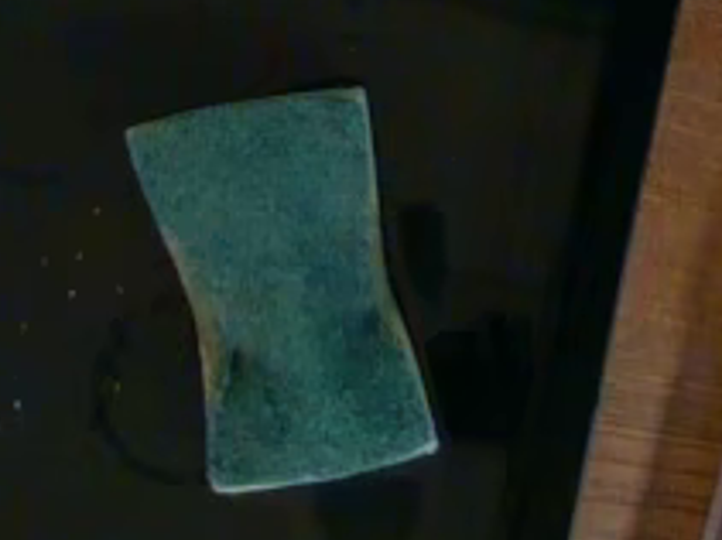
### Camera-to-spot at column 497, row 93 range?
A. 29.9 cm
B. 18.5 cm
A

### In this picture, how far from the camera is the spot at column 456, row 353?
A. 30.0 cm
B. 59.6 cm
A

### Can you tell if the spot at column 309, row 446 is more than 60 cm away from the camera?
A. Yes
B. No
B

